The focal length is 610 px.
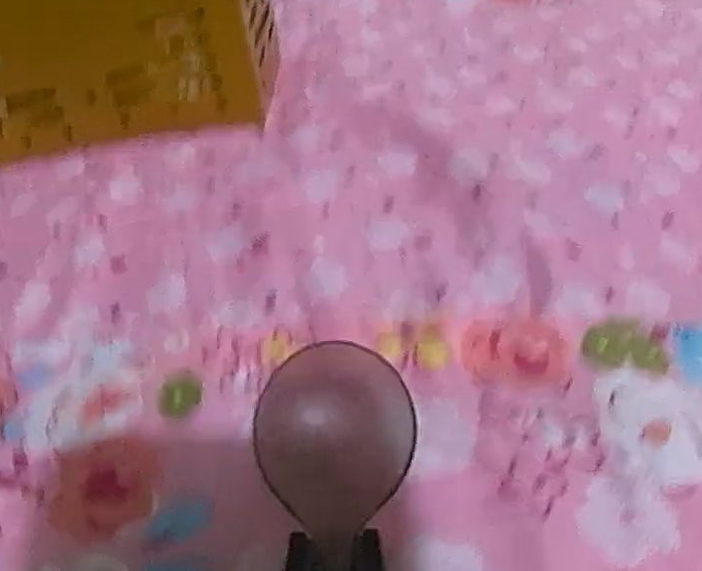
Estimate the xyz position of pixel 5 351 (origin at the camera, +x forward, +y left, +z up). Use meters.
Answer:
(0.180, 0.115, -0.018)

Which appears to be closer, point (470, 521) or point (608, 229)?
point (470, 521)

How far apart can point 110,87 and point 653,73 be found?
0.254m

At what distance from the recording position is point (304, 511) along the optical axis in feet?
0.405

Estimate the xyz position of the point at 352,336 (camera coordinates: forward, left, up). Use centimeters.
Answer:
(17.0, 0.0, -1.4)

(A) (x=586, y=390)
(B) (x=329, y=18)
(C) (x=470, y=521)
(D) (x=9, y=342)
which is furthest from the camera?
(B) (x=329, y=18)

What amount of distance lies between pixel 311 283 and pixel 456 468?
2.90 inches

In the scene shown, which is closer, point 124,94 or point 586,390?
point 586,390

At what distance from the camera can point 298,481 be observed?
0.128m

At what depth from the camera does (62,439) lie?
6.14 inches

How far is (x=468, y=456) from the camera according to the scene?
14.3 cm

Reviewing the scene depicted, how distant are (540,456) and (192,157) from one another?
0.576 feet

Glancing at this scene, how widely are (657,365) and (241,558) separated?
12.3 centimetres

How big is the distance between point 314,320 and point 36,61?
17.2 cm

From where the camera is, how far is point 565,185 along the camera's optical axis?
0.209 meters

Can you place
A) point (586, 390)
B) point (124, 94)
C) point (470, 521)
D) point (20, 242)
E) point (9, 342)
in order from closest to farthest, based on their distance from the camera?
point (470, 521), point (586, 390), point (9, 342), point (20, 242), point (124, 94)

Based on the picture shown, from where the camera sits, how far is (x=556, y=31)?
0.301 meters

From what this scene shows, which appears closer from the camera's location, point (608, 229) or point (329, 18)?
point (608, 229)

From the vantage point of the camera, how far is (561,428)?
0.478 feet

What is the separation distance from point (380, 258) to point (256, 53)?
0.113 metres

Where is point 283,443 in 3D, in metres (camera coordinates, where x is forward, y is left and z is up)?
(0.134, 0.015, -0.035)

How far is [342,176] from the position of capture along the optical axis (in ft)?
0.719

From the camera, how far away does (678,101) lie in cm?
25.1
